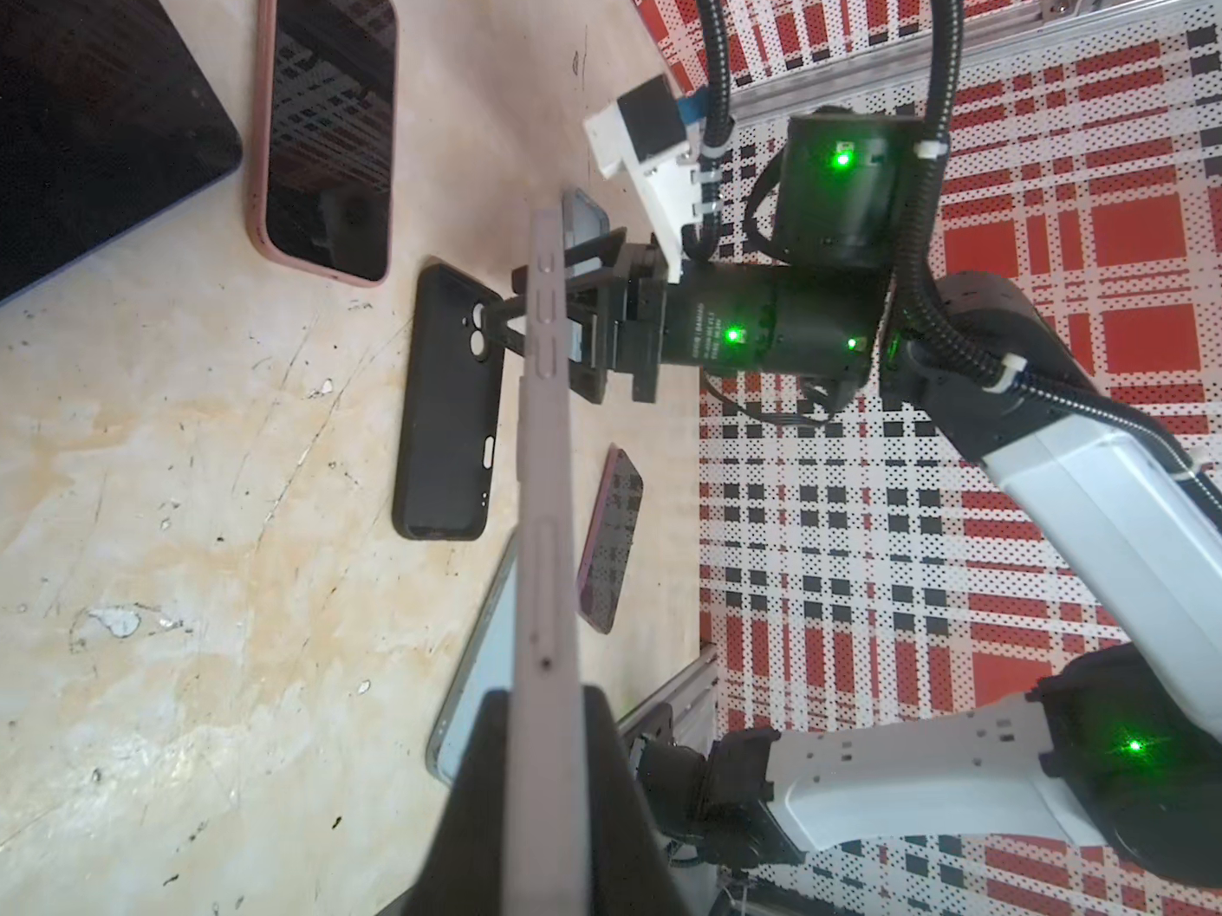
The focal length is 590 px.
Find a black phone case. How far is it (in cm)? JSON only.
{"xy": [451, 398], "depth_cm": 35.6}
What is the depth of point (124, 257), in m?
0.210
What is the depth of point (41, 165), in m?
0.184
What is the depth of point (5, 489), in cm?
18.0
